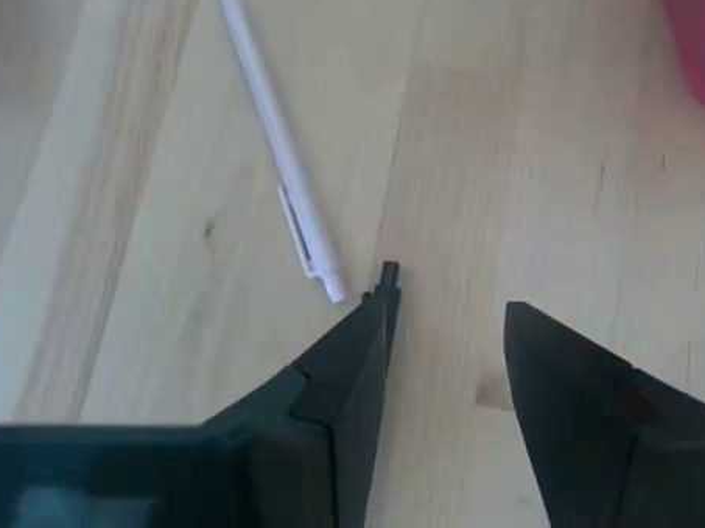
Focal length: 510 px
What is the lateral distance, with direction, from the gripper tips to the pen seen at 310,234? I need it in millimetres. Left by 43 mm.
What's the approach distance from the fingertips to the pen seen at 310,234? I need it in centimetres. 8.1 cm.
